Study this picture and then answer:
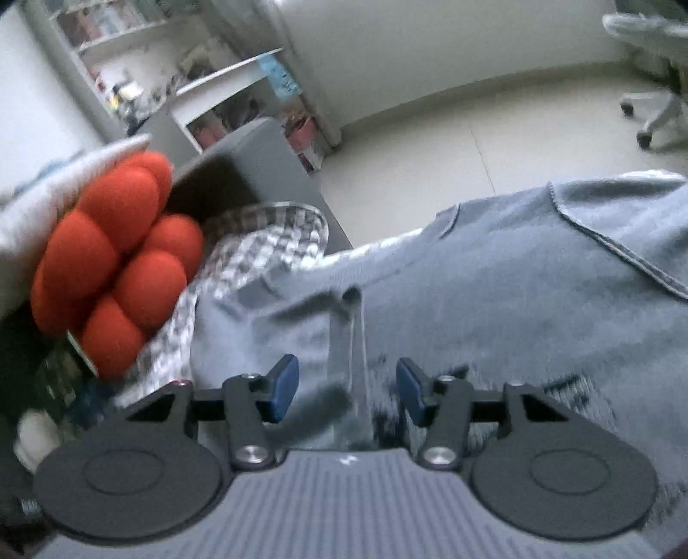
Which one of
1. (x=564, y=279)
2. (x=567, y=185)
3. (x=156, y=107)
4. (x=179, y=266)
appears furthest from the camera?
(x=156, y=107)

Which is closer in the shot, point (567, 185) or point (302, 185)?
point (567, 185)

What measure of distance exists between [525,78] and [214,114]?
1739 millimetres

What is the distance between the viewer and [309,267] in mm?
341

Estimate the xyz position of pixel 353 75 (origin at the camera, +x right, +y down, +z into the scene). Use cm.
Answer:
(4.5, -123.7, 159.6)

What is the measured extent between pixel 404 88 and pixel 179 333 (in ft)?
5.98

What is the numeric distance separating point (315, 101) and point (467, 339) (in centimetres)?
186.4

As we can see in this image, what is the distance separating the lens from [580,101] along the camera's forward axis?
102.9cm

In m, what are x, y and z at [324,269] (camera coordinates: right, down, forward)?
(-0.021, -0.016, 0.318)

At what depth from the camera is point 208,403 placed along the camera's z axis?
0.09m

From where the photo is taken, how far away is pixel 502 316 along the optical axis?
178 millimetres

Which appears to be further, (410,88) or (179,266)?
(410,88)

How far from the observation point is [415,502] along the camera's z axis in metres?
0.04

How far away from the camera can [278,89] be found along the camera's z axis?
1.33 metres

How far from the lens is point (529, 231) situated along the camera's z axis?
0.21m

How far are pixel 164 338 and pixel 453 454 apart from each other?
42.7 cm

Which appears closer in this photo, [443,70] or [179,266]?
[179,266]

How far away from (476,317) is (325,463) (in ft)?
0.52

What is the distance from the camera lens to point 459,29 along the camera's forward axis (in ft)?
4.12

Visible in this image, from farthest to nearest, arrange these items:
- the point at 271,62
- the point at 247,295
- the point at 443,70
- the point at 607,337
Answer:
the point at 443,70
the point at 271,62
the point at 247,295
the point at 607,337

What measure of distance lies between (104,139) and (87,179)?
844 millimetres

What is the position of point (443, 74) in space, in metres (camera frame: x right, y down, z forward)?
(0.565, -1.218, 1.491)

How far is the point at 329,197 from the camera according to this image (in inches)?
56.96
